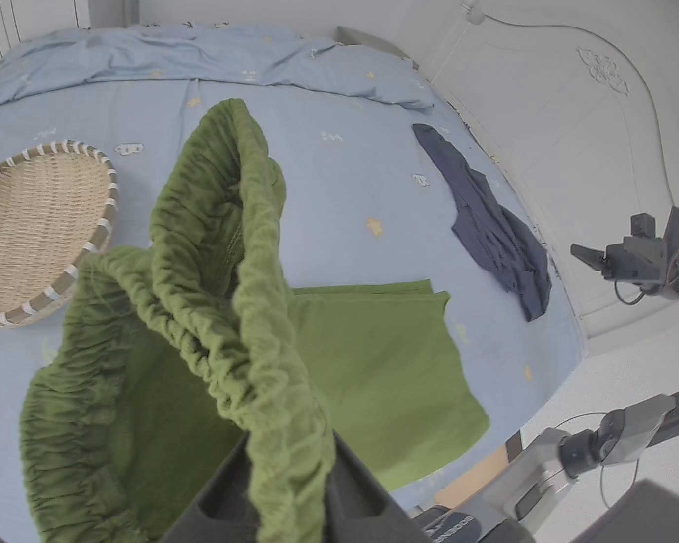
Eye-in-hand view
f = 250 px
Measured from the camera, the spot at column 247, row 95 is 500 mm away.
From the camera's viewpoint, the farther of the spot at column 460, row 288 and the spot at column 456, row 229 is the spot at column 456, row 229.
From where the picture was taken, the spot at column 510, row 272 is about 519 mm away.
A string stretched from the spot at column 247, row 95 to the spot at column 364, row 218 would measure 408 mm.
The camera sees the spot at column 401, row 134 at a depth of 662 mm.
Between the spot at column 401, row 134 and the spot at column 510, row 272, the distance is 444 mm.
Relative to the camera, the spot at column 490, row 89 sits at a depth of 876 mm.
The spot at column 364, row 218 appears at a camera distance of 441 mm.
